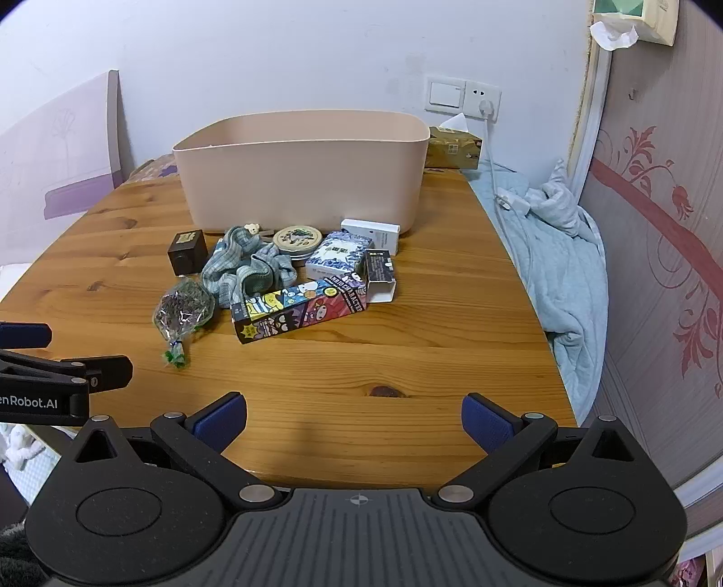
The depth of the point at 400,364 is 10 inches.
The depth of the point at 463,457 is 8 inches.
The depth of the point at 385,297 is 12 inches.
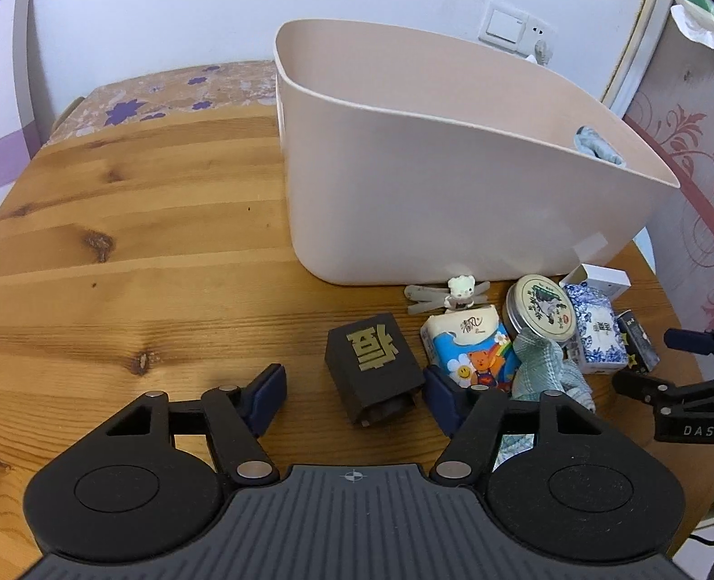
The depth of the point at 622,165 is 9 inches.
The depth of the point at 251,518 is 2 inches.
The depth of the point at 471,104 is 12 inches.
